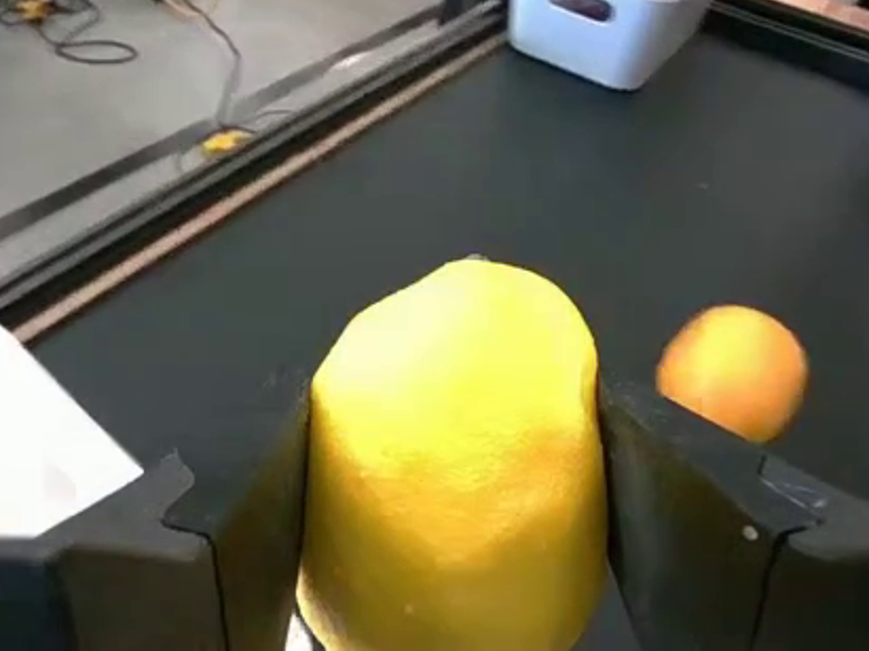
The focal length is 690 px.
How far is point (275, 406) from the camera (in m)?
0.089
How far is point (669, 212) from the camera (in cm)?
45.9
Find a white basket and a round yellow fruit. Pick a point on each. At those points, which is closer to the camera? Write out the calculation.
White basket: pixel (599, 28), depth ≈ 54.2 cm
Round yellow fruit: pixel (453, 563), depth ≈ 8.3 cm
Depths: 8.3 < 54.2
Answer: round yellow fruit
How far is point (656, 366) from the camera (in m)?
0.365
